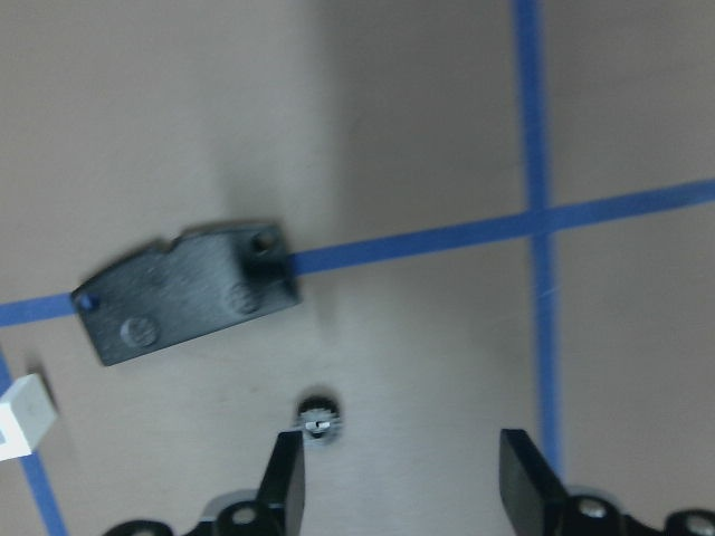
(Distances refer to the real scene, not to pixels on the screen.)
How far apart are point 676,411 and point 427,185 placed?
0.538 ft

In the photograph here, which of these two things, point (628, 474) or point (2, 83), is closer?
point (2, 83)

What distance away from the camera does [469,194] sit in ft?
0.708

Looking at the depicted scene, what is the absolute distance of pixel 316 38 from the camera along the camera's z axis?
0.198m

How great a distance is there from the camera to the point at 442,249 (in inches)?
8.73

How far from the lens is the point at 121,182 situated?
0.210m

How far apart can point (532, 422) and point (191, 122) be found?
202mm

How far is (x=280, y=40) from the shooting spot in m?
0.197

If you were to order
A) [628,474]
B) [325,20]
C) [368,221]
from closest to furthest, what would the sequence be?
[325,20] → [368,221] → [628,474]

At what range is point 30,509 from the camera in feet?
0.812

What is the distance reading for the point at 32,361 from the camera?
0.228m

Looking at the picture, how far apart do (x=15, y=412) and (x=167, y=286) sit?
0.265ft

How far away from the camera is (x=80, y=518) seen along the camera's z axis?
9.85 inches

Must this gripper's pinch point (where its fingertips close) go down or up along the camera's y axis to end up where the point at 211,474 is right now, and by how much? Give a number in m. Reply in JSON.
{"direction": "down", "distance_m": 0.040}

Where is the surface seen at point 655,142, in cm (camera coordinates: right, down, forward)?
(12.1, -5.3, 21.3)

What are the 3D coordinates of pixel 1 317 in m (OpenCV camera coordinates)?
(-0.155, 0.021, 0.223)

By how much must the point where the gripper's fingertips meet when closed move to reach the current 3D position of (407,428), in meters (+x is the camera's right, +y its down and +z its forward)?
(0.010, 0.017, 0.084)

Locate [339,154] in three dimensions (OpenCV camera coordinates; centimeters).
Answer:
(-0.9, -4.7, 21.0)

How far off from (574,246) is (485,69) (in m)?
0.083

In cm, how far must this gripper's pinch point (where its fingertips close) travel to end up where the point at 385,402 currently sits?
8.0

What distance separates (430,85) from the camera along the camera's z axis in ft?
0.668

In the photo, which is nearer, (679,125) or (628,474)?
(679,125)

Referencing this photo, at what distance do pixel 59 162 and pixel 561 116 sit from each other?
0.663 feet

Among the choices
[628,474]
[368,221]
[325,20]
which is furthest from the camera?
[628,474]

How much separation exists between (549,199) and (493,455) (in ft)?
0.407

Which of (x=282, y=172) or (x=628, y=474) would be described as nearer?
(x=282, y=172)

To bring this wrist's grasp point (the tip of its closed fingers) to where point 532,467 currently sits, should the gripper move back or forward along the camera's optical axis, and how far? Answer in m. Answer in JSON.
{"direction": "back", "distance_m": 0.031}
